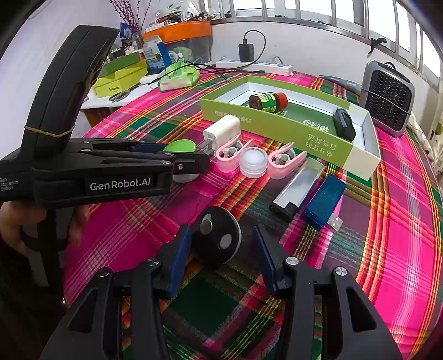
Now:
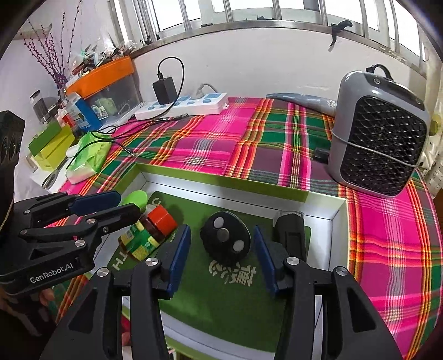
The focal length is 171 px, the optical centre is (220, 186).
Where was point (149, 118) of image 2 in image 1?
[230, 68]
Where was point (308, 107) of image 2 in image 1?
[347, 88]
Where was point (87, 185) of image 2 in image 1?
[179, 92]
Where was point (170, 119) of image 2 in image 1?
[249, 71]
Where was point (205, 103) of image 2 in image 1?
[279, 66]
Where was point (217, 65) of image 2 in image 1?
[283, 47]
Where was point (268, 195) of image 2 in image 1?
[330, 102]
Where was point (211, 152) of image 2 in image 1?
hidden
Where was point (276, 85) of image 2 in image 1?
[325, 73]
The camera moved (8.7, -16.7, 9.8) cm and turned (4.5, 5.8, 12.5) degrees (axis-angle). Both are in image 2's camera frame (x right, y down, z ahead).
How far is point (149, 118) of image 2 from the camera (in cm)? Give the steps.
Same point in image 1: (230, 68)
Lens distortion: too large to triangulate
Depth ~ 39.0 cm
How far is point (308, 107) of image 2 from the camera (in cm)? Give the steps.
Same point in image 1: (347, 88)
Lens distortion: too large to triangulate
Depth ~ 30.0 cm
